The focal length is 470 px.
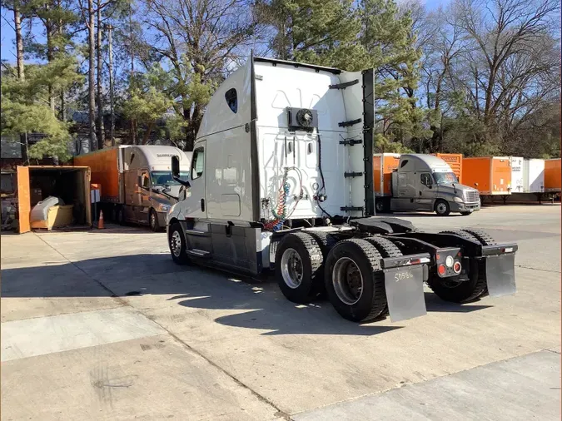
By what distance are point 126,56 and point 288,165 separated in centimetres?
2643

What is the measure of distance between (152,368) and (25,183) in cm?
1624

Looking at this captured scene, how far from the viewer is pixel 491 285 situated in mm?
6105

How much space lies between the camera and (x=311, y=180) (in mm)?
8094

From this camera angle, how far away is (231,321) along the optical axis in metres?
6.07

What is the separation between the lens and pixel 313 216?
26.7ft

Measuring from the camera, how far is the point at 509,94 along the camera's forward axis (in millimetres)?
3539

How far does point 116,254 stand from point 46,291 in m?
4.43

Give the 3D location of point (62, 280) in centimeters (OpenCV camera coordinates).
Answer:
(-414, 133, 895)

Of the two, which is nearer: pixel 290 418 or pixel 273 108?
pixel 290 418

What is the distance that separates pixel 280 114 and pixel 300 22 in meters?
22.3

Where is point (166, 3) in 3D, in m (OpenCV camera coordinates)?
(-6.80, -12.24, 27.97)

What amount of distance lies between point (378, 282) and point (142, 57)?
27.6 m

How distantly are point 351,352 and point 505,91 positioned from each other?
2.88 m

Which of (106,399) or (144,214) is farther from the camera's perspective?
(144,214)

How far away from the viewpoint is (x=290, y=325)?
19.2ft

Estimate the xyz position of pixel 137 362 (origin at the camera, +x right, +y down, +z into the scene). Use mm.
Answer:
(-1428, 1515, 4715)

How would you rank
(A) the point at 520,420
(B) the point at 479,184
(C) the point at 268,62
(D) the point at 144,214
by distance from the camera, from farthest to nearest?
1. (B) the point at 479,184
2. (D) the point at 144,214
3. (C) the point at 268,62
4. (A) the point at 520,420

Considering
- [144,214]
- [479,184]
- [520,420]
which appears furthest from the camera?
[479,184]

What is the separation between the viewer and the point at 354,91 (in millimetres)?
8266

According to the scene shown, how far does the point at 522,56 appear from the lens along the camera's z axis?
7.69ft

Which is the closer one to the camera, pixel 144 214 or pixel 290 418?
pixel 290 418

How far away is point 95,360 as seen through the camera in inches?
188
